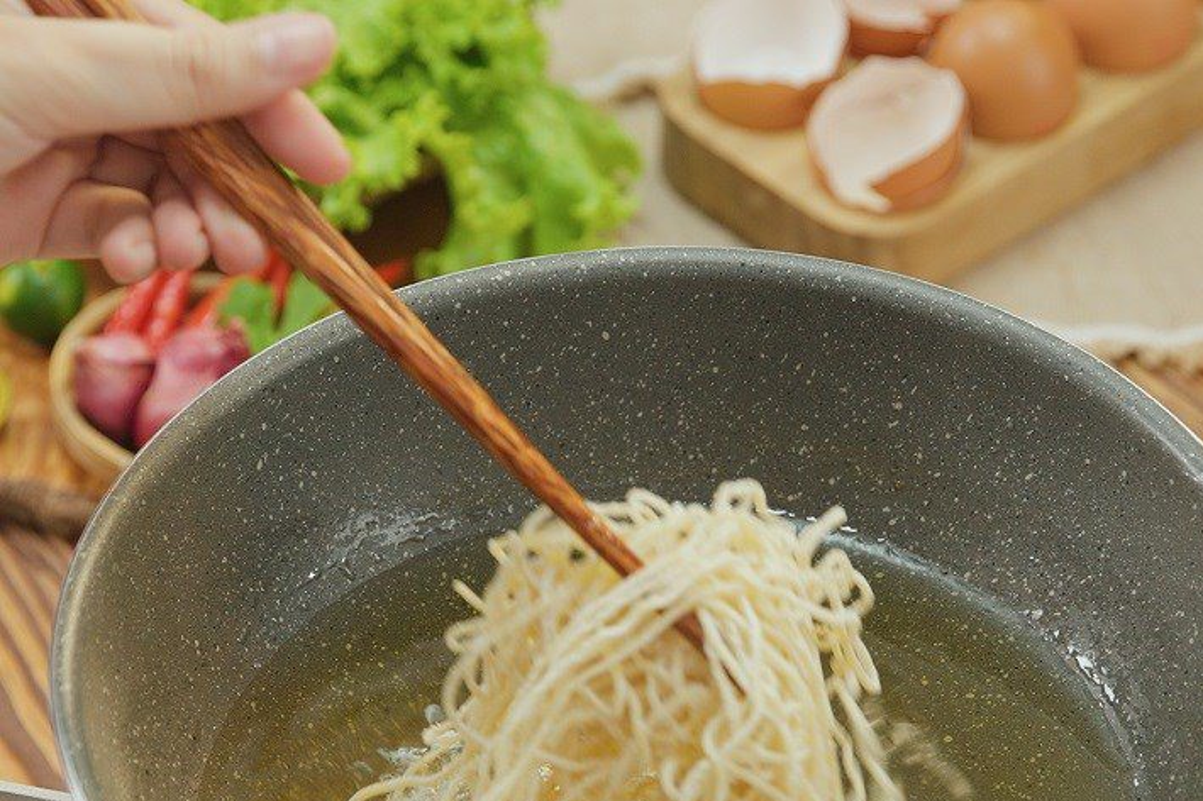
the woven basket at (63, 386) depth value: 820 millimetres
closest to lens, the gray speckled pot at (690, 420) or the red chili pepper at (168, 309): The gray speckled pot
